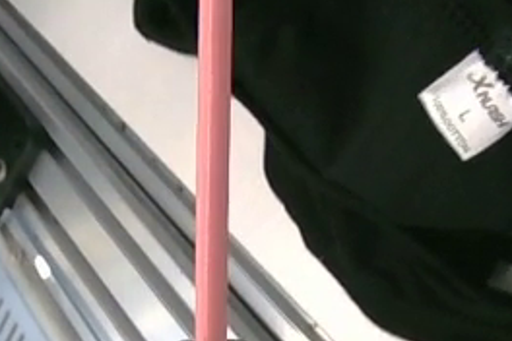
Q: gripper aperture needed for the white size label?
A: Roughly 2.0 cm.
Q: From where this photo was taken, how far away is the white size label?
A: Roughly 19.1 cm.
